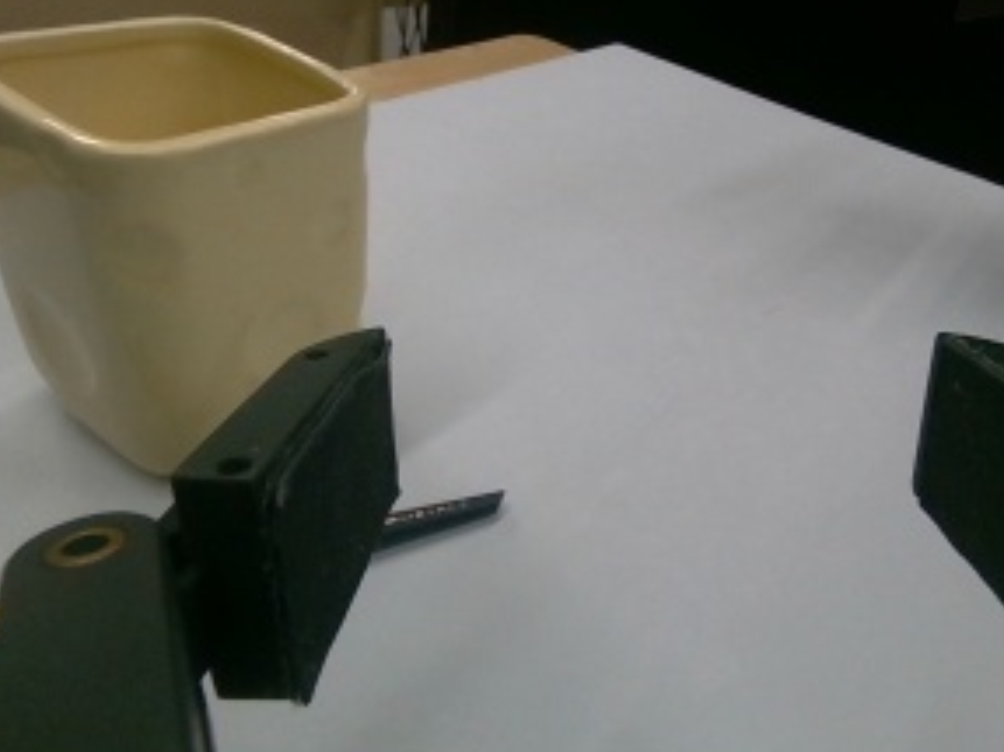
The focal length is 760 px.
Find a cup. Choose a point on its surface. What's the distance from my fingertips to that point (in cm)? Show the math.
Where the fingertips would meet: pixel (648, 384), depth: about 11.2 cm
Cup: pixel (166, 187), depth: about 17.2 cm
Forward = object depth - fingertip depth = 17.2 - 11.2 = 6.0 cm
Right of the fingertips: about -10.4 cm
Down from the fingertips: about -4.4 cm
Distance = sqrt(forward^2 + right^2 + down^2) = sqrt(6.0^2 + (-10.4)^2 + (-4.4)^2) = 12.8 cm
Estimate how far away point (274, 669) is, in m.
0.07
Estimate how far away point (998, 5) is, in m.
0.37
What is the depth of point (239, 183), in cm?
18.5
